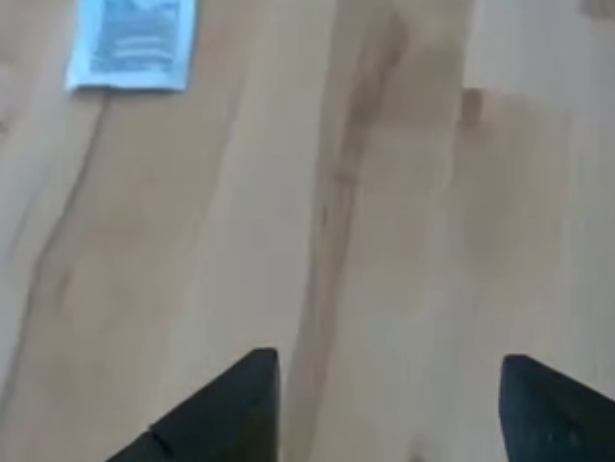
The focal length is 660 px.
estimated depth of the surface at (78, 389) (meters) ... 0.228
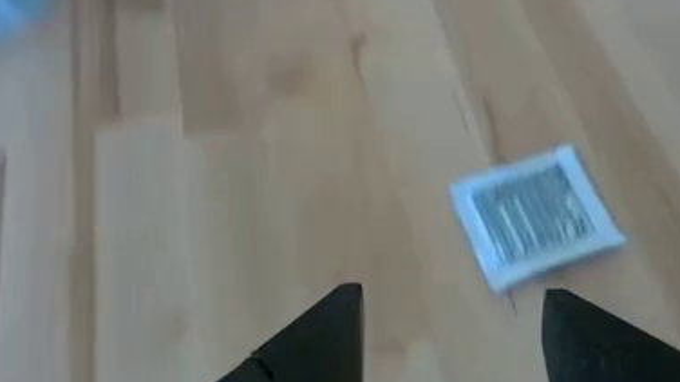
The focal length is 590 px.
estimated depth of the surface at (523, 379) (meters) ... 0.206
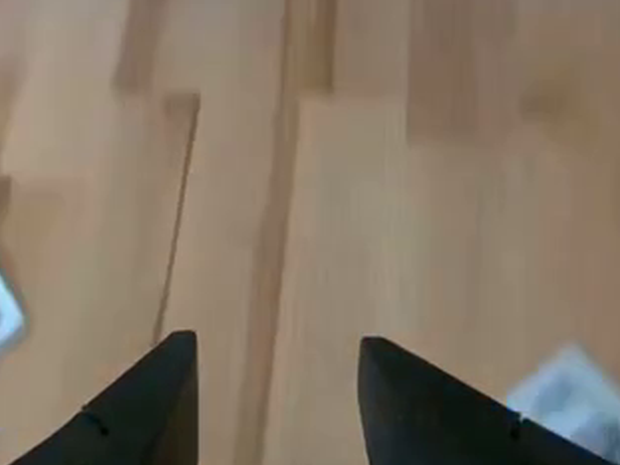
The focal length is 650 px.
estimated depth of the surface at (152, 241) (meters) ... 0.255
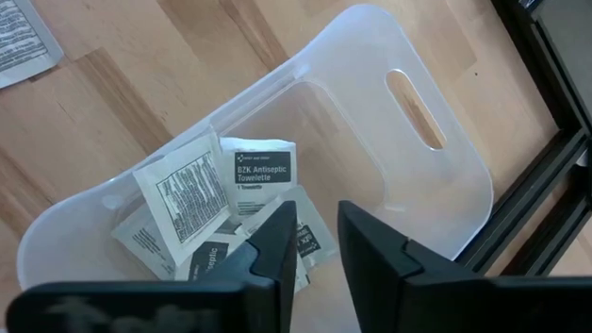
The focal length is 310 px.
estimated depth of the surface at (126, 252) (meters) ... 0.184
